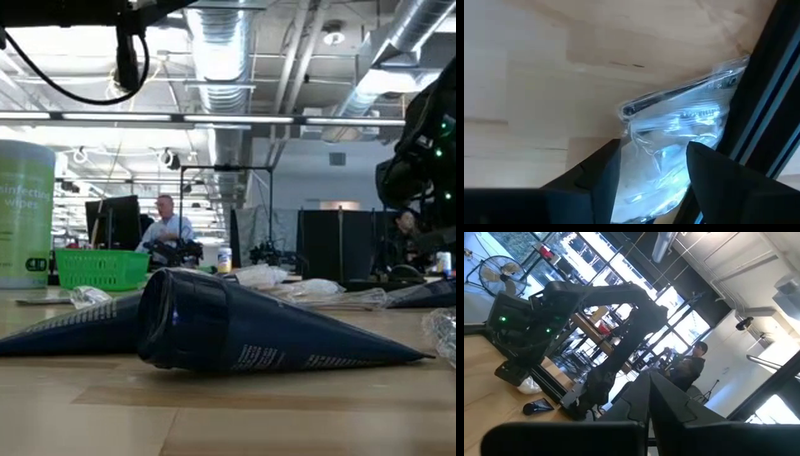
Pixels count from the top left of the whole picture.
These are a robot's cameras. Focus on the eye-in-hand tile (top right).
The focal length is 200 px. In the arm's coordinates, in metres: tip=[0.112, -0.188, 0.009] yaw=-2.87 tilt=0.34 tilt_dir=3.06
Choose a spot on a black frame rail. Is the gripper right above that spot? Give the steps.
Black frame rail: at (784, 81)
Spot straight below the gripper: (642, 129)
Gap right in the image: about 0.090 m
Gap up in the image: about 0.027 m
Image right, in the arm's axes = (cos(yaw), sin(yaw)) = (cos(-2.87), sin(-2.87)) = (-0.963, -0.268)
Image up, in the arm's axes = (-sin(yaw), cos(yaw)) = (0.268, -0.963)
Move = gap right * image right + gap up * image up = 0.090 * (-0.963, -0.268) + 0.027 * (0.268, -0.963) = (-0.079, -0.050) m
New position = tip + move = (0.112, -0.188) + (-0.079, -0.050) = (0.033, -0.238) m
Length of the move = sqrt((-0.079)^2 + (-0.050)^2) = 0.093 m
Lined up (within 0.02 m)? 0.093 >= 0.02, so no
